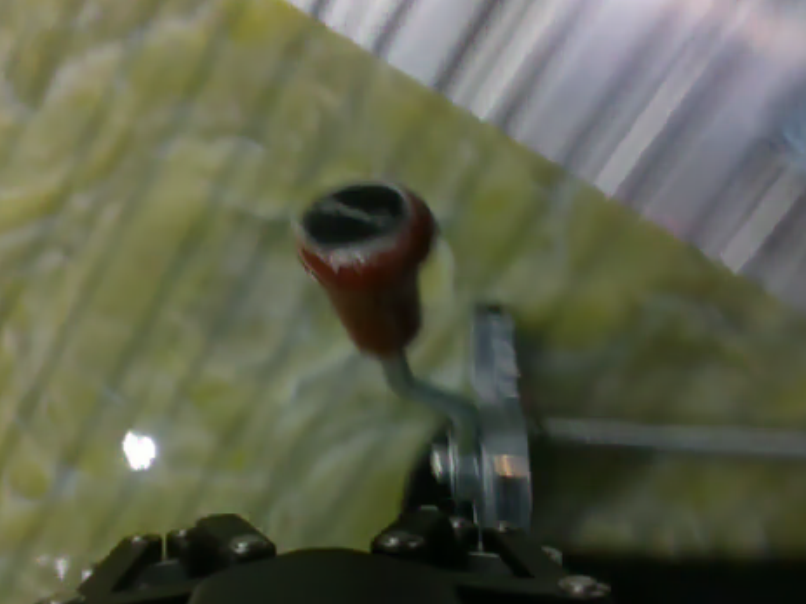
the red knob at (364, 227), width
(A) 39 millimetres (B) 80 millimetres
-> (A)
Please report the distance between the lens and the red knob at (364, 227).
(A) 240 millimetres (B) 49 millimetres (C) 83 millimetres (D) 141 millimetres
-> (A)
